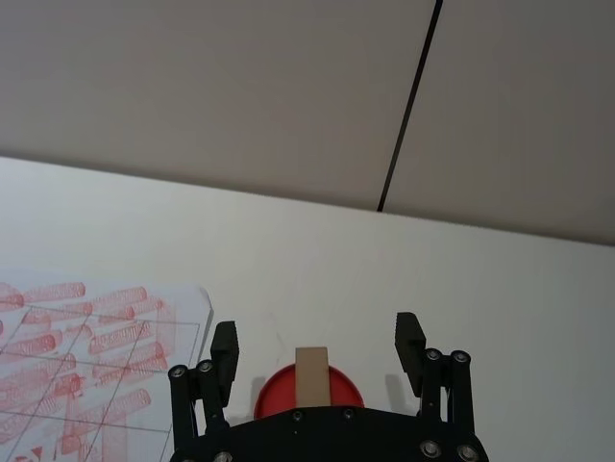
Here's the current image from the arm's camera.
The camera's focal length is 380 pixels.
[INFO] pixel (143, 317) to the red dish at (280, 389) dist: 11 centimetres
[INFO] measured depth of pixel (98, 441): 21 centimetres
[INFO] the red dish at (280, 389) distance from viewpoint: 23 centimetres
[INFO] pixel (486, 104) camera depth: 26 centimetres
[INFO] estimated depth of pixel (143, 317): 26 centimetres
